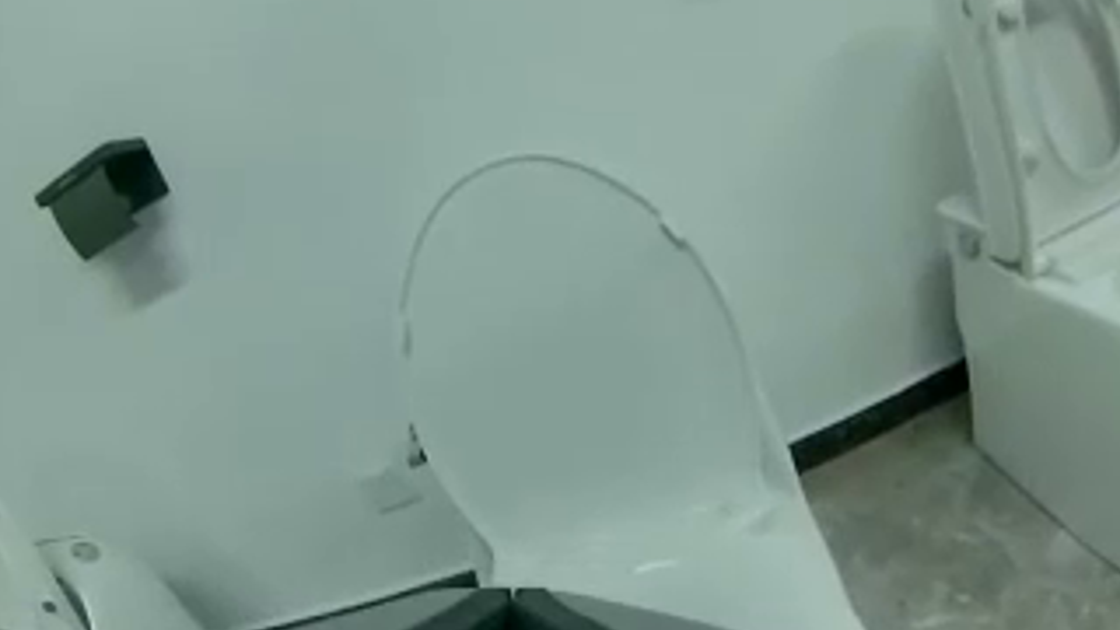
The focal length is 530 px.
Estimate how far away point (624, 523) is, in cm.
55.8
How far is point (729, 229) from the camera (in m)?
0.836
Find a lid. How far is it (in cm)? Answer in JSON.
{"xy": [579, 369], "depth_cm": 53.5}
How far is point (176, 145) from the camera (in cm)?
73.4
